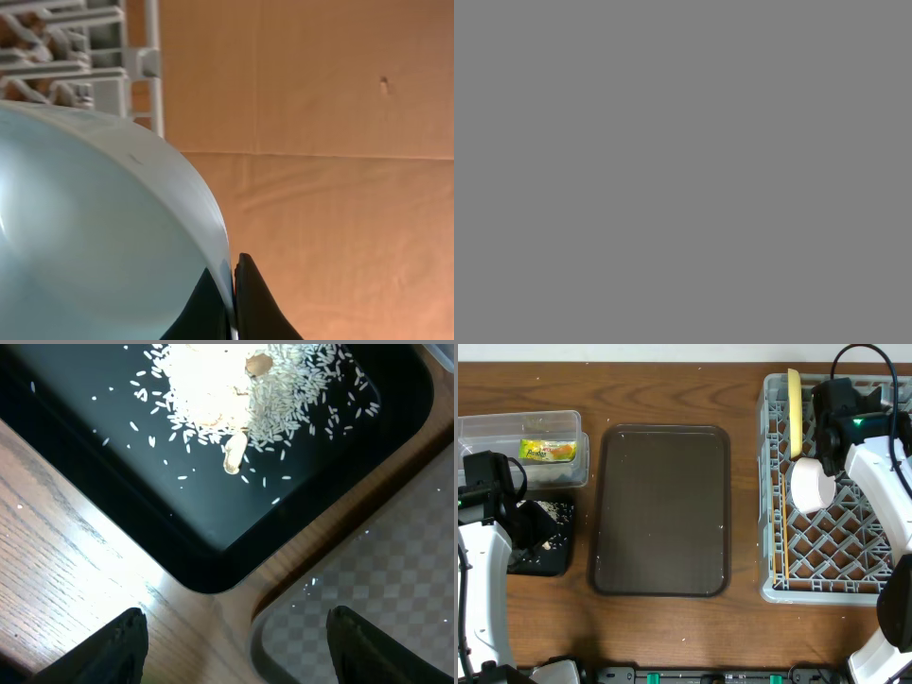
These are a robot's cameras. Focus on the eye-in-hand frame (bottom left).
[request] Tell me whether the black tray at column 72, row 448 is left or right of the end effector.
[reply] Left
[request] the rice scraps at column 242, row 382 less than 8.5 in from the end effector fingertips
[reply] Yep
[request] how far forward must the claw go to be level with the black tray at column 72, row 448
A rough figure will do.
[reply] 0.12 m
